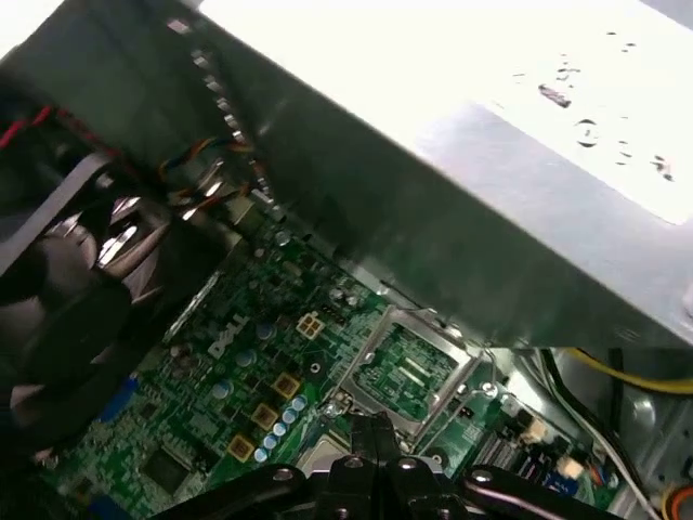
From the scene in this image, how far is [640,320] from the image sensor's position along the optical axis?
0.288ft

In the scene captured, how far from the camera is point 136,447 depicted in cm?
21.2

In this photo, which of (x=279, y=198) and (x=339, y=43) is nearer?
(x=339, y=43)

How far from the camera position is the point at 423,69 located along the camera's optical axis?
0.308 feet

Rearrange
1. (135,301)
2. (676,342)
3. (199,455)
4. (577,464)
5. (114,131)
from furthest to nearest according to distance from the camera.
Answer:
1. (199,455)
2. (577,464)
3. (135,301)
4. (114,131)
5. (676,342)

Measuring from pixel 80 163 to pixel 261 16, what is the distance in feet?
0.168

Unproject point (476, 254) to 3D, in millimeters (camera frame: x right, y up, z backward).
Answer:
(35, 3, -116)

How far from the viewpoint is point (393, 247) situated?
163mm

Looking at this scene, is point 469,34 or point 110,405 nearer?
point 469,34

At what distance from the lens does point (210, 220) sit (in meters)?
0.203

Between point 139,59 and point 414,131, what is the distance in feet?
0.283

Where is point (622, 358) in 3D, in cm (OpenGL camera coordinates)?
(14.7, -5.0, -22.6)

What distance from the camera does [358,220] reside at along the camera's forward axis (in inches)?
6.43

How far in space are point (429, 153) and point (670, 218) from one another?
51 mm

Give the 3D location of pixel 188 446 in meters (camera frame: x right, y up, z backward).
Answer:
(-0.079, -0.091, -0.212)

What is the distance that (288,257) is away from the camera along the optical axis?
23.2cm

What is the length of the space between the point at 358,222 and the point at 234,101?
0.204 feet

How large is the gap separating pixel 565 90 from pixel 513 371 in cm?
17.0

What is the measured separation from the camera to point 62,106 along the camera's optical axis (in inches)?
4.39

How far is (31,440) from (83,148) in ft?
0.346

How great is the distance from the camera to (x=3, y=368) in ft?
0.371

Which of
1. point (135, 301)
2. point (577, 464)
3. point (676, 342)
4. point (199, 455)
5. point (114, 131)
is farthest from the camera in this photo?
point (199, 455)

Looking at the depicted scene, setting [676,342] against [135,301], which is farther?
[135,301]
